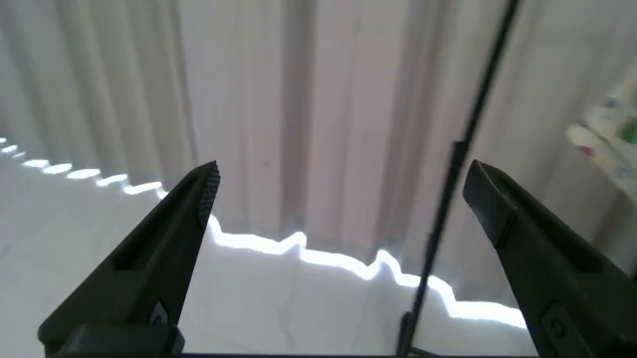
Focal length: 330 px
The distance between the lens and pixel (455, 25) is 0.87 metres.
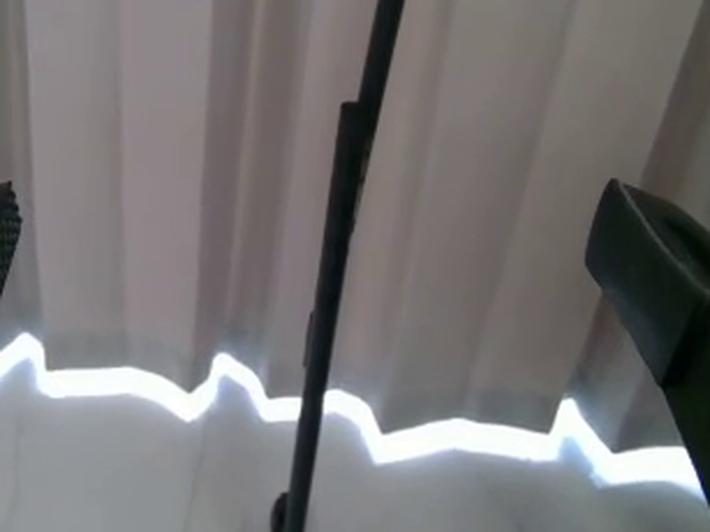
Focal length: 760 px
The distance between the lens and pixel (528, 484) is 1.33 metres.
